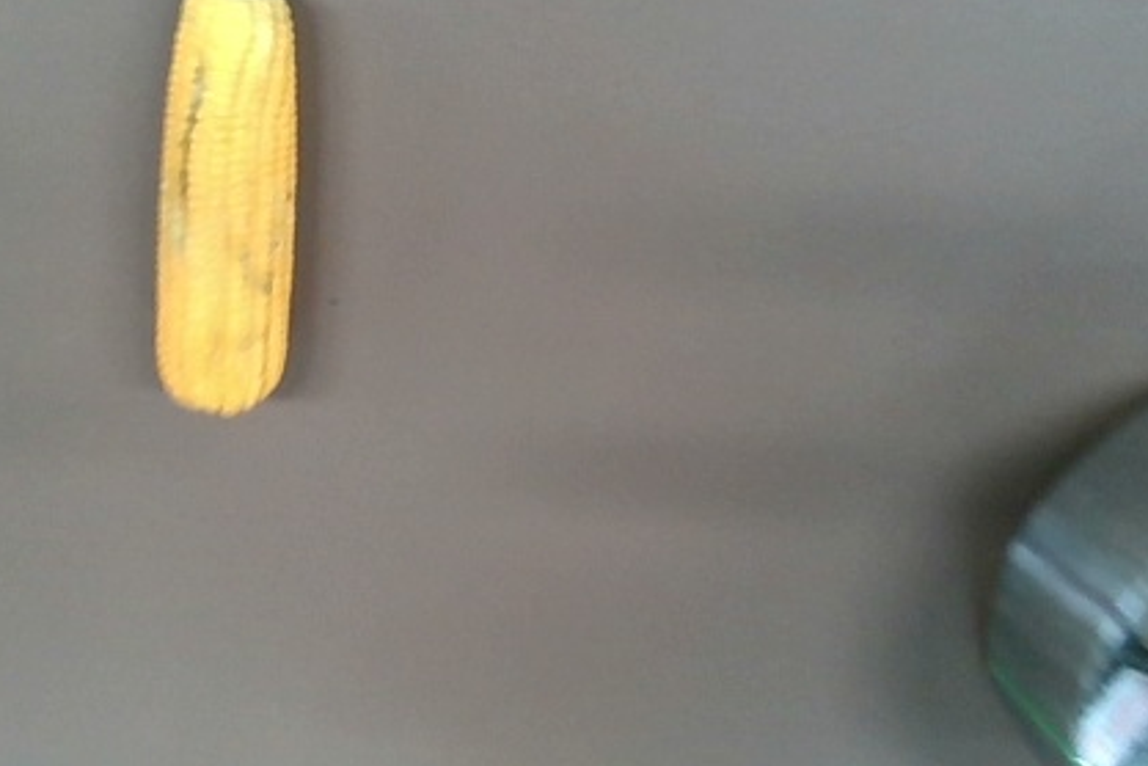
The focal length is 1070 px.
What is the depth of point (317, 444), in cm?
45.8
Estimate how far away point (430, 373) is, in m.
0.44
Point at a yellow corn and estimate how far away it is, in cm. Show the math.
Pixel: (229, 166)
Edge pixels: (162, 198), (294, 204)
Size in the image = sqrt((294 - 162)**2 + (204 - 198)**2) = 132 px
Actual size ~ 4.7 cm
Distance = focal length * actual size / size in the image = 1070 * 4.7 / 132 = 38.1 cm
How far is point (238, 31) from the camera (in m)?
0.36
